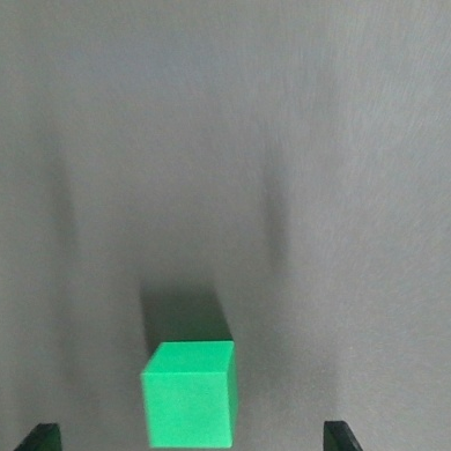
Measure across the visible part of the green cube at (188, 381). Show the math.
True span ≈ 4.7 cm
Edges: (187, 341), (192, 446)
Apparent span = √((192 - 187)² + (446 - 341)²) = 105 px
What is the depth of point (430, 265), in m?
0.193
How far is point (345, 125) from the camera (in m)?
0.183
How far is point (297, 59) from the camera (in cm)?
17.9
